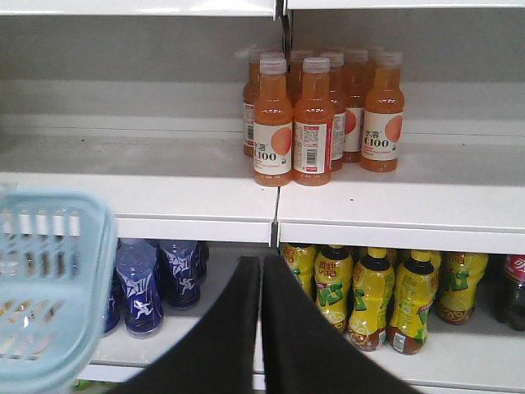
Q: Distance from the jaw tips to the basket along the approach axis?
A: 0.267 m
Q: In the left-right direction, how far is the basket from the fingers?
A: left 0.198 m
